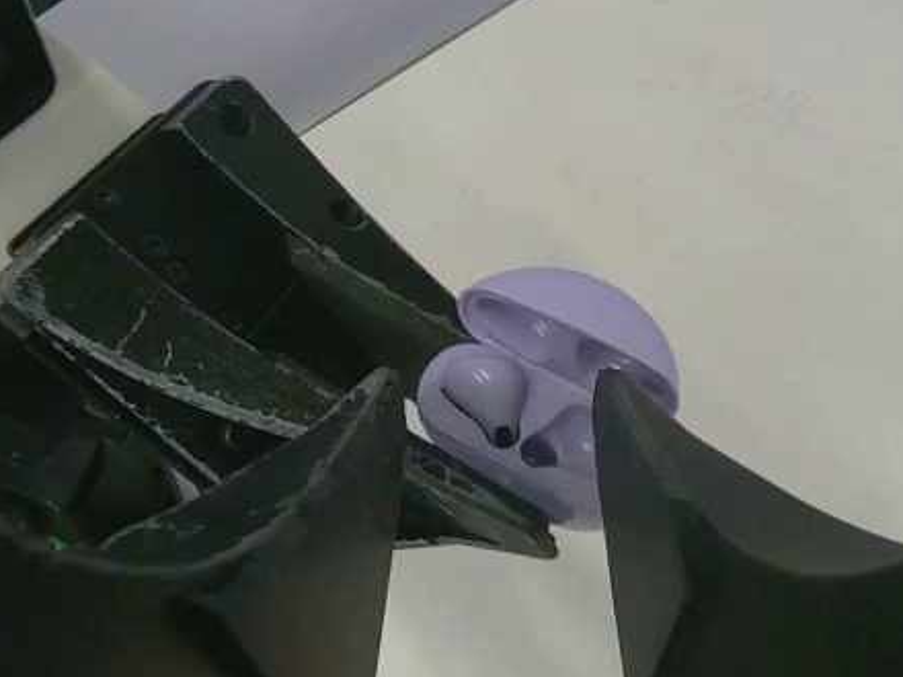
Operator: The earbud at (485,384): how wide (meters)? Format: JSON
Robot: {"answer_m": 0.017}
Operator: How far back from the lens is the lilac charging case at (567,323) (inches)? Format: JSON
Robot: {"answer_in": 5.8}
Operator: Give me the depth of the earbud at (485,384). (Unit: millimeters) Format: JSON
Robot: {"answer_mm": 155}
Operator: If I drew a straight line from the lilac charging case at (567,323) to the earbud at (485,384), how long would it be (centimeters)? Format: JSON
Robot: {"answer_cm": 2.1}
